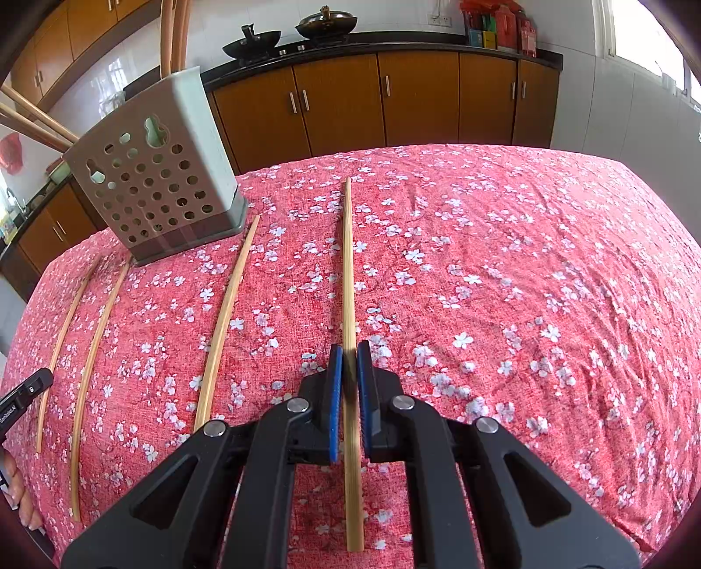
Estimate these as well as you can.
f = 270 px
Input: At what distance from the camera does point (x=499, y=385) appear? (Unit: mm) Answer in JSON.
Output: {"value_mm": 107}
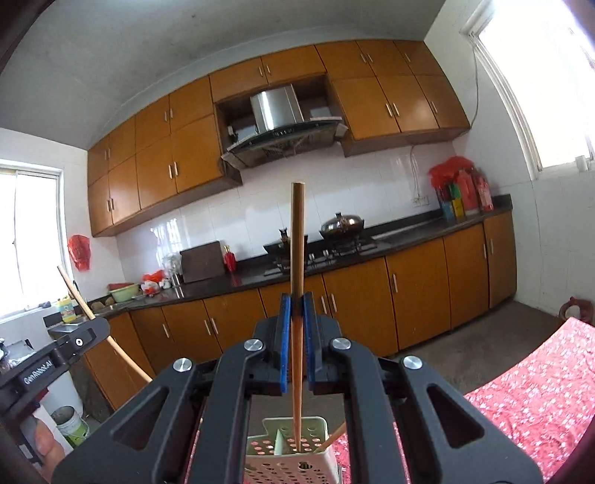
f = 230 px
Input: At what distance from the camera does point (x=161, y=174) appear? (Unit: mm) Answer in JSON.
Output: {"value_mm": 1498}
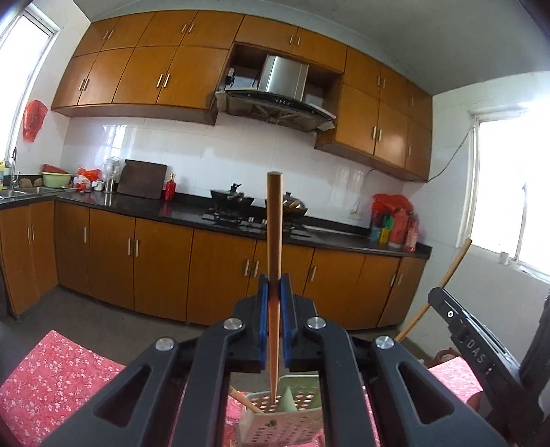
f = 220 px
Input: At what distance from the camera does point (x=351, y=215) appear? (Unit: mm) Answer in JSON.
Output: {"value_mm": 2007}
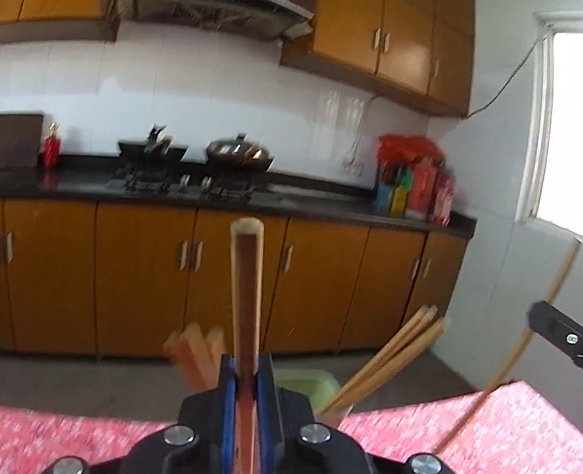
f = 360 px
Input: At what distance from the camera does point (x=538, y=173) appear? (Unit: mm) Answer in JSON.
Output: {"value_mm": 1593}
